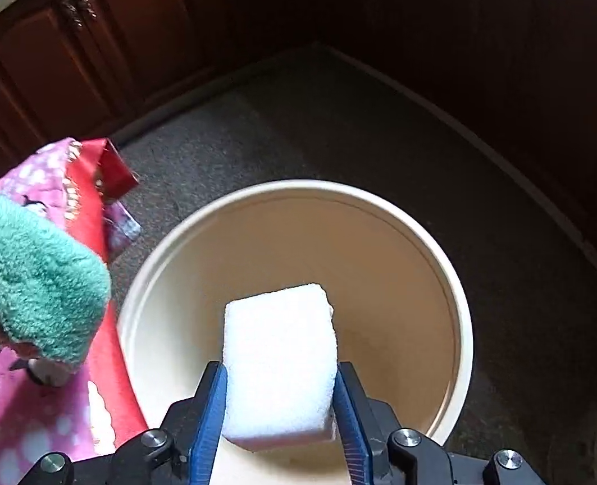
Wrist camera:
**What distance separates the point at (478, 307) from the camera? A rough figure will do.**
about 66 cm

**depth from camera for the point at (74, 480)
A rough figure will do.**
about 5 cm

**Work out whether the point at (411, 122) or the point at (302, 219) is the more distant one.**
the point at (411, 122)

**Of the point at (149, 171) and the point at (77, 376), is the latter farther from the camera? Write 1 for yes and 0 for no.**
0

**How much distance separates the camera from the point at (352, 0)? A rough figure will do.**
about 98 cm

